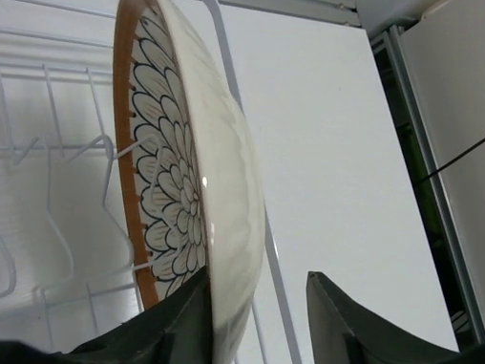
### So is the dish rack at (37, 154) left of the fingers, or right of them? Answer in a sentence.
Aligning the TCP with the dish rack requires a shift to the left.

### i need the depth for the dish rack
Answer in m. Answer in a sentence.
From where the picture was taken, the dish rack is about 0.278 m away.

